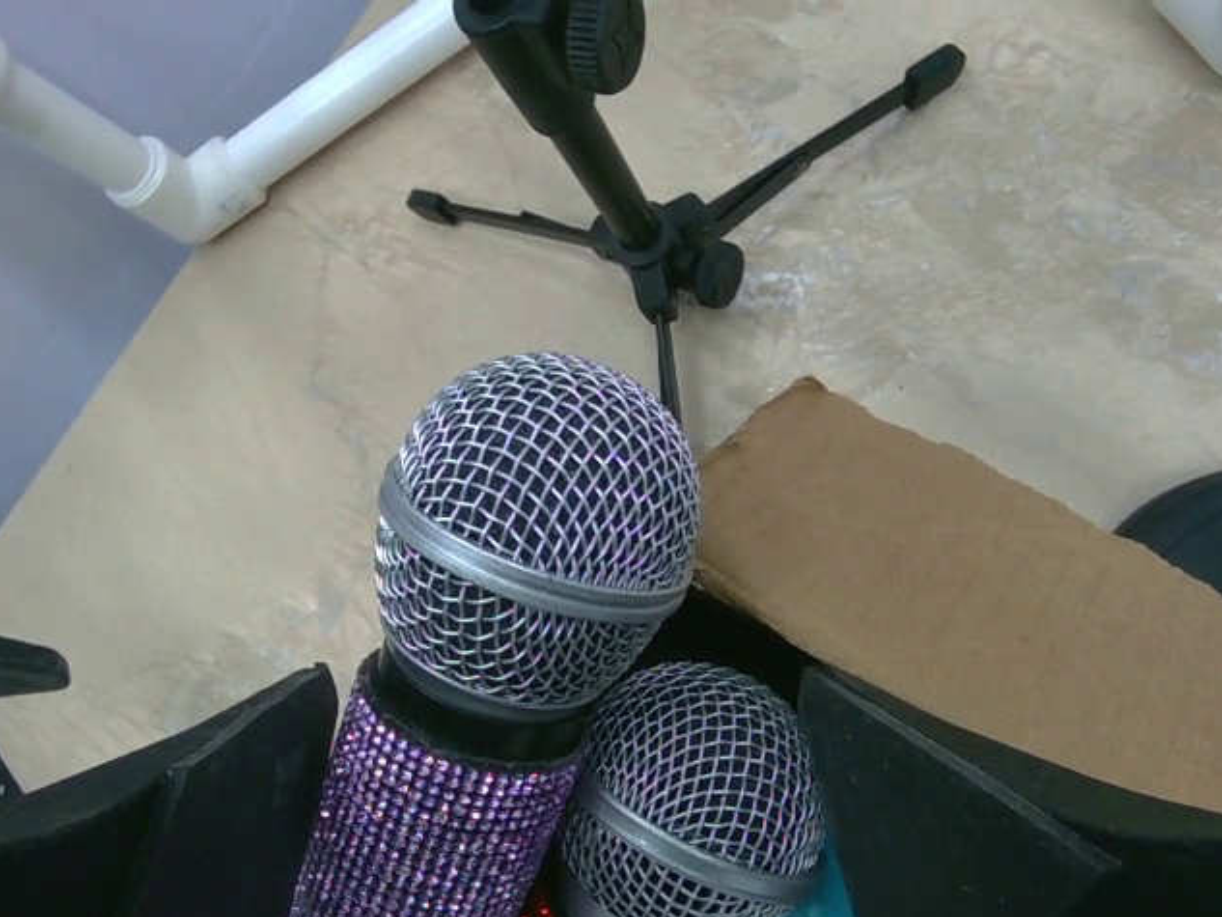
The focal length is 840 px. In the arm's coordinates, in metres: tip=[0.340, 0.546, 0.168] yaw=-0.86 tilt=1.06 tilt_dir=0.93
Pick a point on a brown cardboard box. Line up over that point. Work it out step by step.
Brown cardboard box: pixel (937, 580)
Going straight down, the gripper lands at: (567, 680)
Error right in the picture ≈ 0.063 m
Error up in the picture ≈ 0.017 m
Picture right, in the arm's axes = (cos(yaw), sin(yaw)) = (cos(-0.86), sin(-0.86)) = (0.652, -0.758)
Picture up, in the arm's axes = (-sin(yaw), cos(yaw)) = (0.758, 0.652)
Move = error right · picture right + error up · picture up = 0.063 · (0.652, -0.758) + 0.017 · (0.758, 0.652) = (0.054, -0.037) m
Goal = tip + move = (0.340, 0.546) + (0.054, -0.037) = (0.394, 0.509) m
Distance to move = √(0.054² + (-0.037)²) = 0.065 m
Lined up before the move (within 0.02 m)? 0.065 ≥ 0.02, so no
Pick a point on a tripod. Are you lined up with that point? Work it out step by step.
Tripod: pixel (556, 47)
Going straight down, the gripper lands at: (567, 680)
Error right in the picture ≈ 0.000 m
Error up in the picture ≈ 0.129 m
Picture right, in the arm's axes = (cos(yaw), sin(yaw)) = (cos(-0.86), sin(-0.86)) = (0.652, -0.758)
Picture up, in the arm's axes = (-sin(yaw), cos(yaw)) = (0.758, 0.652)
Move = error right · picture right + error up · picture up = 0.000 · (0.652, -0.758) + 0.129 · (0.758, 0.652) = (0.098, 0.084) m
Goal = tip + move = (0.340, 0.546) + (0.098, 0.084) = (0.438, 0.630) m
Distance to move = √(0.098² + 0.084²) = 0.129 m
Lined up (within 0.02 m)? 0.129 ≥ 0.02, so no
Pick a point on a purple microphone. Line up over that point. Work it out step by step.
Purple microphone: pixel (539, 497)
Going straight down, the gripper lands at: (567, 680)
Error right in the picture ≈ 0.010 m (measured in the arm's xy plane; from this camera angle, the point appears left of the landing spot)
Error up in the picture ≈ 0.023 m
Picture right, in the arm's axes = (cos(yaw), sin(yaw)) = (cos(-0.86), sin(-0.86)) = (0.652, -0.758)
Picture up, in the arm's axes = (-sin(yaw), cos(yaw)) = (0.758, 0.652)
Move = error right · picture right + error up · picture up = 0.010 · (0.652, -0.758) + 0.023 · (0.758, 0.652) = (0.024, 0.007) m
Goal = tip + move = (0.340, 0.546) + (0.024, 0.007) = (0.364, 0.553) m
Distance to move = √(0.024² + 0.007²) = 0.025 m
Lined up before the move (within 0.02 m)? 0.025 ≥ 0.02, so no
